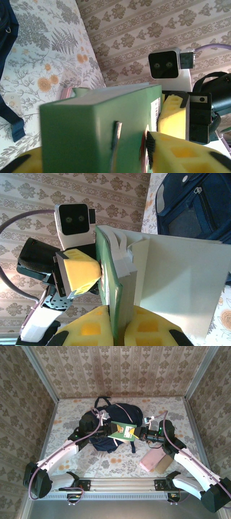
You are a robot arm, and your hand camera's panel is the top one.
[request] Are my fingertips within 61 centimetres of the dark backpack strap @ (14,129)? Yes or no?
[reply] yes
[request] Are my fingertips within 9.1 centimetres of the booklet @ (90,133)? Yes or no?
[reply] yes
